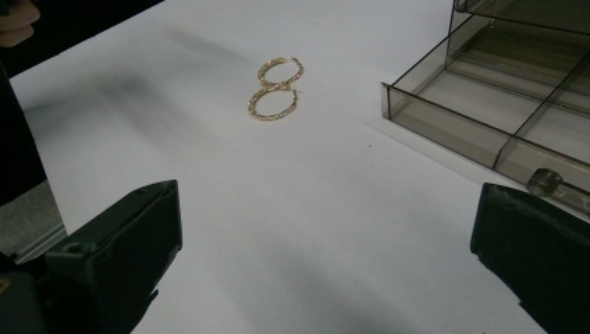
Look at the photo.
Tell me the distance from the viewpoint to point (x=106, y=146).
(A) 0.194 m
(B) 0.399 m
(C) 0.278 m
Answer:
(C)
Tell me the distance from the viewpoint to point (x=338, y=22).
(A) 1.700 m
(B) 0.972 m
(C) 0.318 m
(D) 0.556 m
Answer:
(C)
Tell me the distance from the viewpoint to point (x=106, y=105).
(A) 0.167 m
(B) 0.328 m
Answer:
(B)
